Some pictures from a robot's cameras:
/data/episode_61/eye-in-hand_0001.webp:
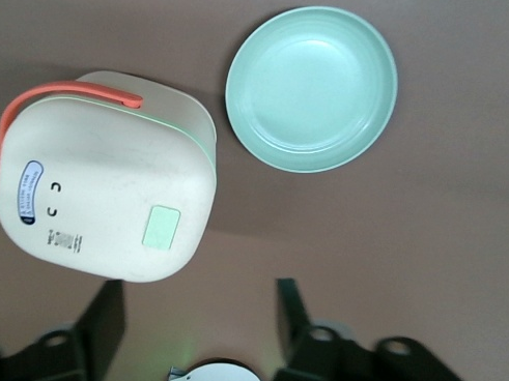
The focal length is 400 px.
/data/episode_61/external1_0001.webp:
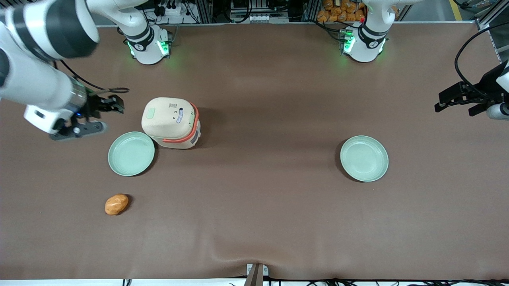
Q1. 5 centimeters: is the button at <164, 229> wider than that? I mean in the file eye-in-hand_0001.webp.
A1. Nope.

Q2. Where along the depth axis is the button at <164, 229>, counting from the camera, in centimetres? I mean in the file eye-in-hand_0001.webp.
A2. Approx. 35.1 centimeters.

